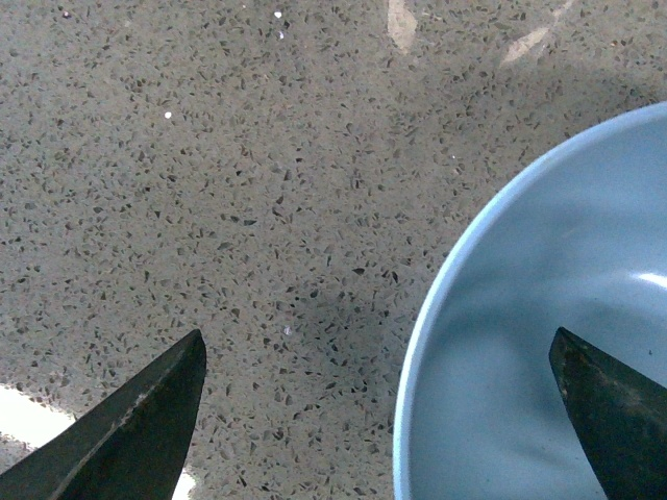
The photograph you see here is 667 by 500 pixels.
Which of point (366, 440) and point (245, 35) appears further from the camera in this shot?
point (245, 35)

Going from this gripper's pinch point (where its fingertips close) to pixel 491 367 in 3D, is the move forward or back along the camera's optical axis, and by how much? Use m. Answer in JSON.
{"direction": "forward", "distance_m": 0.018}

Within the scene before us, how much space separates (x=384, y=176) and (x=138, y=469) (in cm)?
10.5

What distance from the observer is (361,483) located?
122 millimetres

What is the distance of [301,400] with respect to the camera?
127mm

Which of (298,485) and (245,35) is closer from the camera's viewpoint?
(298,485)

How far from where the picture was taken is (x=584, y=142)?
0.08m

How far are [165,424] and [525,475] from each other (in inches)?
3.95

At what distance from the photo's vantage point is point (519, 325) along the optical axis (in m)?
0.12

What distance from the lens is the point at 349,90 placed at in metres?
0.14

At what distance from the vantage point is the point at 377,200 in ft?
0.45

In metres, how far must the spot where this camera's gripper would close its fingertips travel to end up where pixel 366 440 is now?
0.04

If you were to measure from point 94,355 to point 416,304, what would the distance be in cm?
10.4

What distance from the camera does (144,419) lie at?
0.235ft

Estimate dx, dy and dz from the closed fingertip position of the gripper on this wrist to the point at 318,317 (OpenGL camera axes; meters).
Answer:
(-0.013, 0.002, -0.029)

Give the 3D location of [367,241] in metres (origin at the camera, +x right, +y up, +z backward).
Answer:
(0.011, 0.005, -0.134)

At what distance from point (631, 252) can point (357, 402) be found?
0.09 metres

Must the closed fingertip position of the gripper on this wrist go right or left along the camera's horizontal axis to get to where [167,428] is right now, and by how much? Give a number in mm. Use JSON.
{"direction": "left", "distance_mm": 41}

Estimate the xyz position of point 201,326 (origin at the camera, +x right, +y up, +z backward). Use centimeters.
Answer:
(-4.2, -2.2, -13.2)

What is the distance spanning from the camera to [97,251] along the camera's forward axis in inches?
5.46

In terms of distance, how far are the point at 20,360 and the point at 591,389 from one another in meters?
0.16

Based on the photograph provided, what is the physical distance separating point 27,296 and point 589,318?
181 millimetres

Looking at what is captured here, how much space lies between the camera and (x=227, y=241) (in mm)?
137

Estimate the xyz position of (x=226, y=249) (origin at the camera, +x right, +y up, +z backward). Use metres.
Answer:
(-0.035, 0.002, -0.136)
